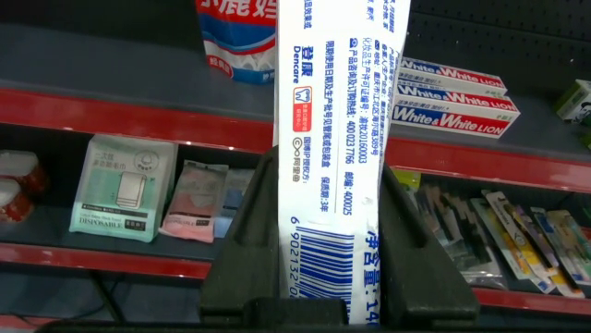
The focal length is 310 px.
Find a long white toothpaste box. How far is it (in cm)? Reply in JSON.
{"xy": [436, 107], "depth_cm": 36.9}
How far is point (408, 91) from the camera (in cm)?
36.5
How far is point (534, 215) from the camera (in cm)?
86.2
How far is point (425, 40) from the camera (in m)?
0.588
